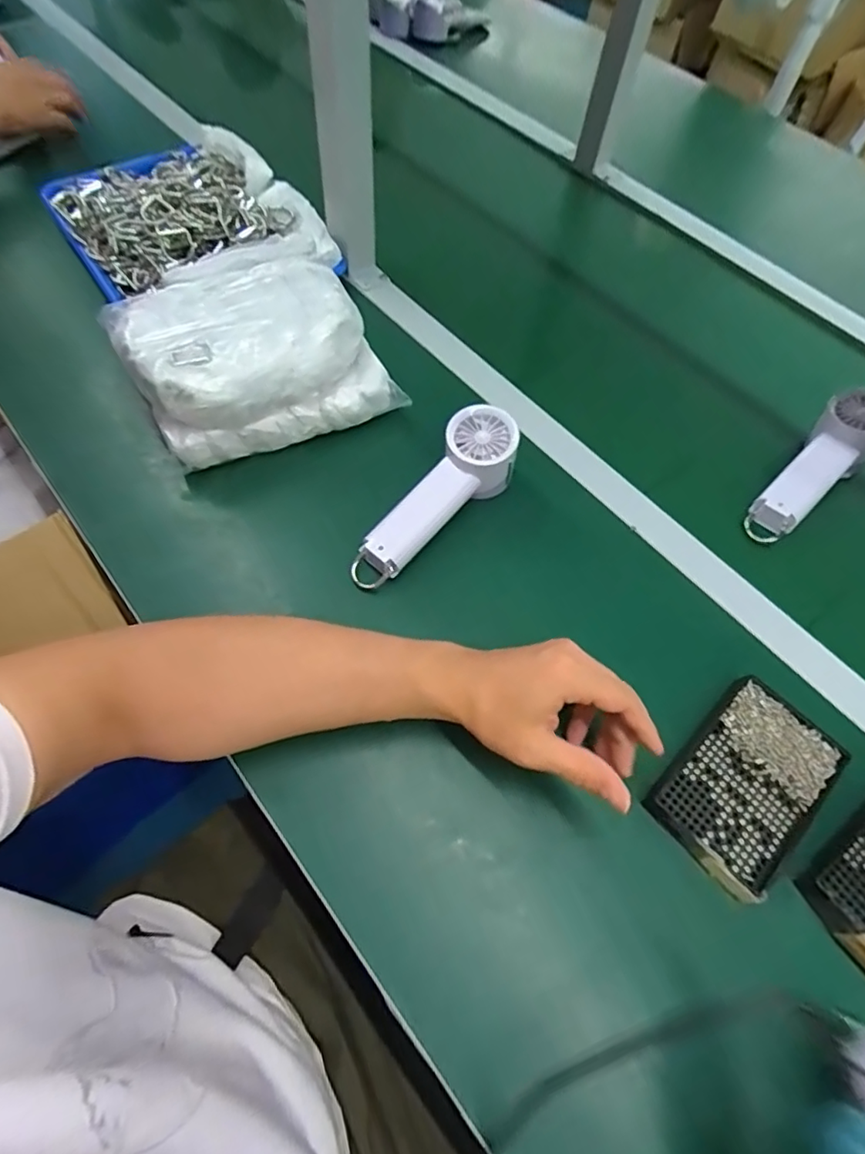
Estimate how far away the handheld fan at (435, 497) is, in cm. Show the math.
Endpoints: (503, 410), (371, 591)
Real size ≈ 20.2 cm
Apparent size = √((503 − 371)² + (591 − 410)²) = 224 px
Focal length ≈ 560 px
Distance = focal length × real size ÷ apparent size = 560 × 20.2 ÷ 224 = 50.5 cm
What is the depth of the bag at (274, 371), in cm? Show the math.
Endpoints: (148, 405), (358, 311)
Real size ≈ 22.3 cm
Apparent size = √((358 − 148)² + (405 − 311)²) = 230 px
Distance = focal length × real size ÷ apparent size = 560 × 22.3 ÷ 230 = 54.3 cm
